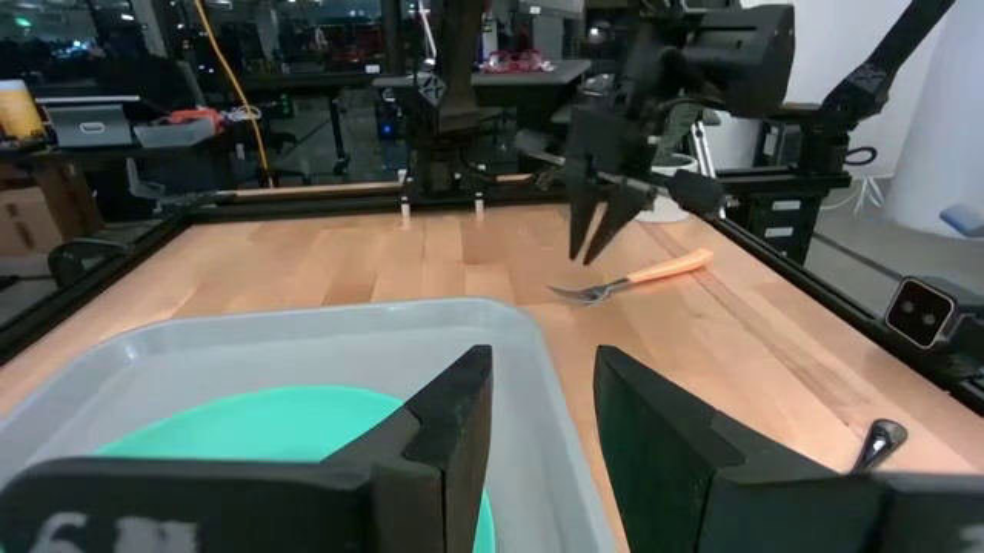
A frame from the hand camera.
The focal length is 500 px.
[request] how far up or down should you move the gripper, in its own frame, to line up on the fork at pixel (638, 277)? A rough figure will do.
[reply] down 12 cm
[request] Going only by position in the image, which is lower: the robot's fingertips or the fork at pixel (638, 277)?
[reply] the robot's fingertips
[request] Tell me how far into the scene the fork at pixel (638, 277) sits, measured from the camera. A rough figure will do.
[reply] roughly 52 cm
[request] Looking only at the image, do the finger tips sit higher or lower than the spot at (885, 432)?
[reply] higher
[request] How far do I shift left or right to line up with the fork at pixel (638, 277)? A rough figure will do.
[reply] right 14 cm
